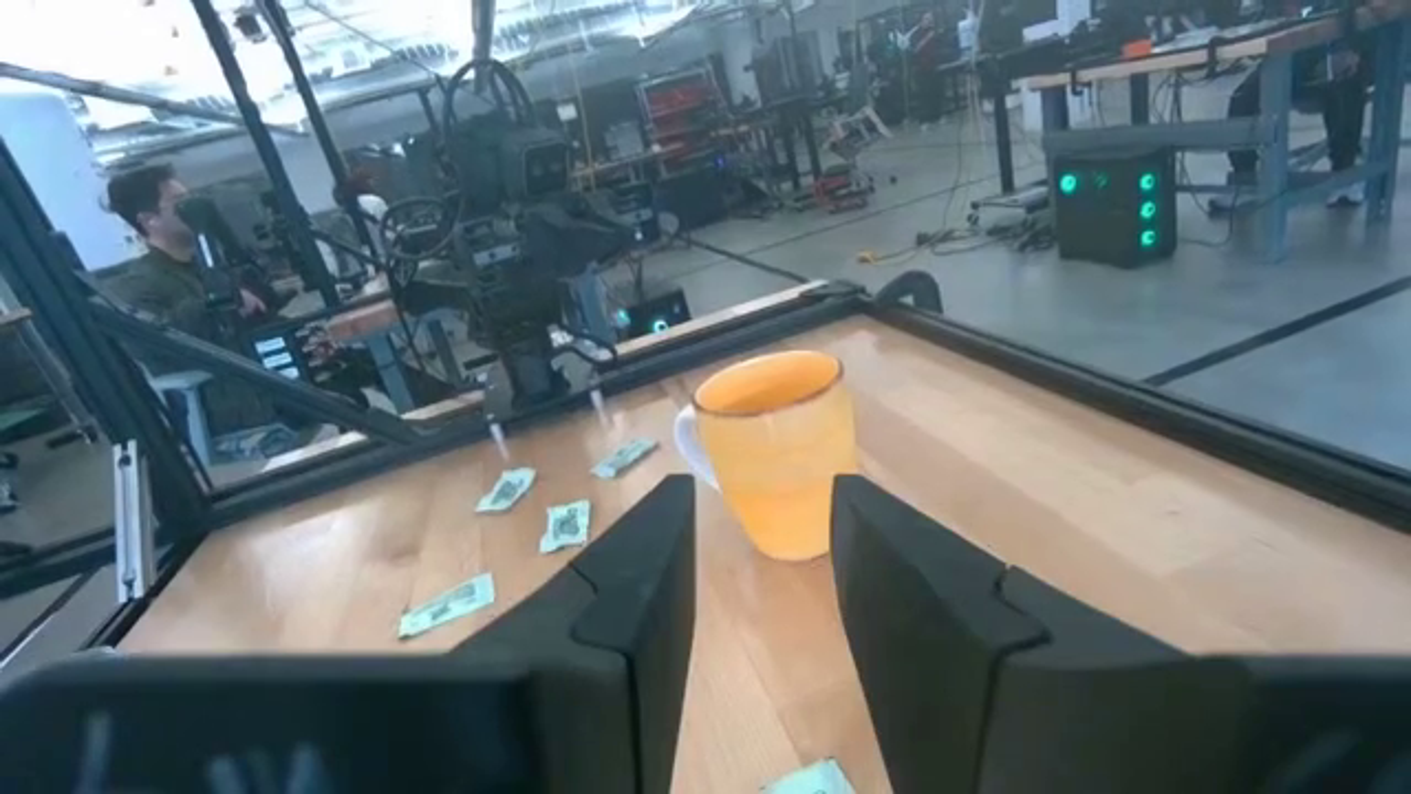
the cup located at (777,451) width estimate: 80mm
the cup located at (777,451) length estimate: 122mm
